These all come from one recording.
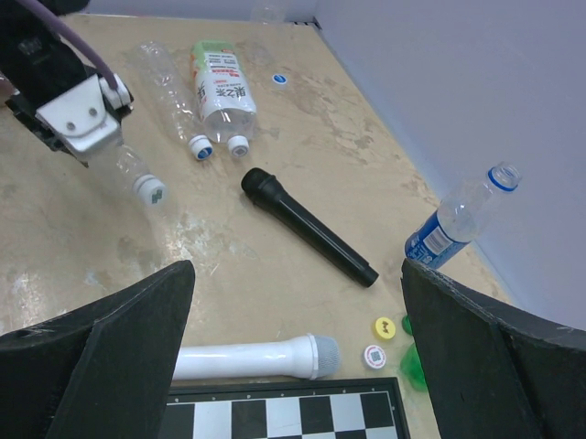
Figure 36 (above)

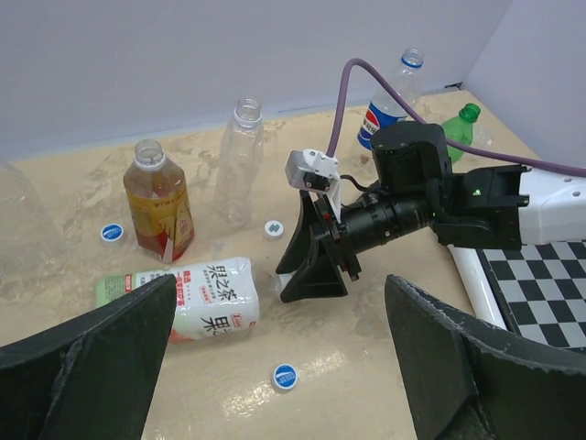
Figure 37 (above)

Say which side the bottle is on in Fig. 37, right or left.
Left
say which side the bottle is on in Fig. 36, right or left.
Right
